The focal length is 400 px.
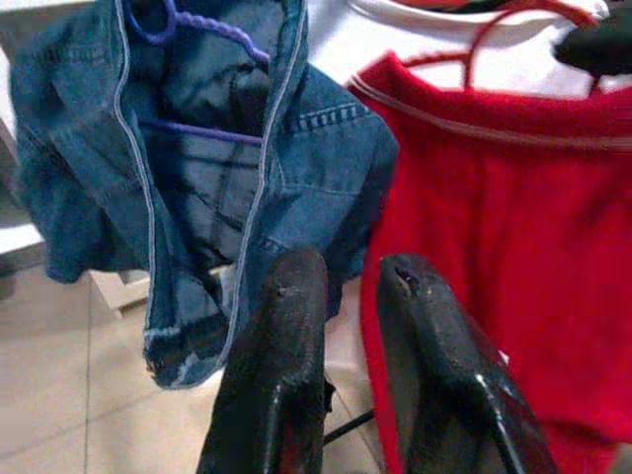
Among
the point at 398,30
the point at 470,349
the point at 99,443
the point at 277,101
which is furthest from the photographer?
the point at 99,443

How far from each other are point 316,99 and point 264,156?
0.053 metres

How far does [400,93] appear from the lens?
0.318 meters

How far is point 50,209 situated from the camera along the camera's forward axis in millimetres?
366

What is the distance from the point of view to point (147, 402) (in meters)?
0.940

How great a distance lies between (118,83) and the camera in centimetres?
25.3

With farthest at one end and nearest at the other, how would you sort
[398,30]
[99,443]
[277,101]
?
[99,443], [398,30], [277,101]

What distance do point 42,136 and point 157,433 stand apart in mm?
774

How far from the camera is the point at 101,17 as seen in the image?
267 millimetres

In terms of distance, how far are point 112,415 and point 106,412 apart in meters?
0.019

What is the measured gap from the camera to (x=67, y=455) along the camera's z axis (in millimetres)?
860

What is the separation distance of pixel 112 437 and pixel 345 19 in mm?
956

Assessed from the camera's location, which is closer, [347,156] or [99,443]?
[347,156]

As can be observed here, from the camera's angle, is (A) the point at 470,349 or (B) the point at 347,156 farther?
(B) the point at 347,156

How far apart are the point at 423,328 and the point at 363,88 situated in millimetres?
315

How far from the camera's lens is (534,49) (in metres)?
0.329

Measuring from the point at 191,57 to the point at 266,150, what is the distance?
0.112m

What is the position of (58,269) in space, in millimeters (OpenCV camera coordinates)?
(-262, 32, 398)

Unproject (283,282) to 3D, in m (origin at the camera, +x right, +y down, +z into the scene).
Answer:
(-0.007, 0.009, 0.077)

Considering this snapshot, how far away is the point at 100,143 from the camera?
0.294 metres

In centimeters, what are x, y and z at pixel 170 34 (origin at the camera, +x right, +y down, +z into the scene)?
(-10.0, -13.6, 26.5)

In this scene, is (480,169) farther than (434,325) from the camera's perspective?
Yes

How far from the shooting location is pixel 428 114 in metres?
0.312
